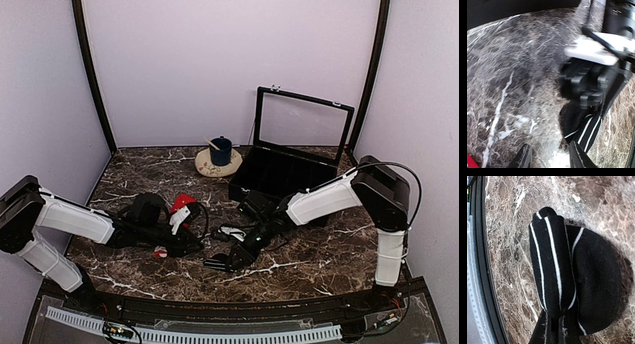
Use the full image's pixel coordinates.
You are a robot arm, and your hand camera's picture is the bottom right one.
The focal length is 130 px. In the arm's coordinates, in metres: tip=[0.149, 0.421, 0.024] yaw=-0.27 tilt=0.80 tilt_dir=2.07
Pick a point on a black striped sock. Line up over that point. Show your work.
Black striped sock: pixel (588, 280)
Where the gripper would land: (555, 316)
Error right in the picture ≈ 0.017 m
Error up in the picture ≈ 0.023 m
Picture right, in the arm's axes = (cos(yaw), sin(yaw)) = (cos(-0.27), sin(-0.27)) = (0.964, -0.267)
Picture up, in the arm's axes = (-sin(yaw), cos(yaw)) = (0.267, 0.964)
Move = error right × picture right + error up × picture up = 0.017 × (0.964, -0.267) + 0.023 × (0.267, 0.964) = (0.023, 0.018) m
Goal = tip + move = (0.149, 0.421) + (0.023, 0.018) = (0.172, 0.439) m
Distance to move = √(0.023² + 0.018²) = 0.029 m
Lined up before moving (within 0.02 m)? 0.029 ≥ 0.02, so no
